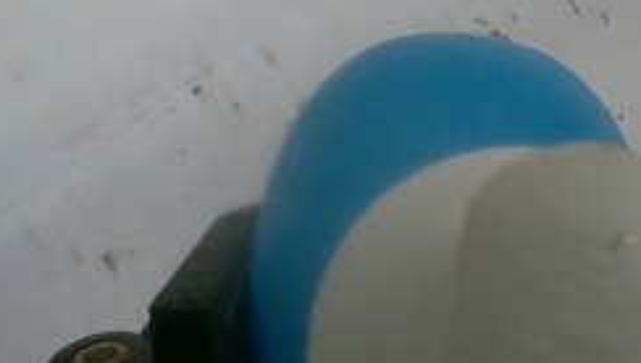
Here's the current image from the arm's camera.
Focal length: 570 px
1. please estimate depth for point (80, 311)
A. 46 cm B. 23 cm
B.
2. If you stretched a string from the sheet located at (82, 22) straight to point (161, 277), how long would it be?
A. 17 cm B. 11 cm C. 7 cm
B.
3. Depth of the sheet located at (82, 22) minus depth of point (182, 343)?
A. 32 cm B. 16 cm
B.
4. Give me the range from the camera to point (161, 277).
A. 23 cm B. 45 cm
A.
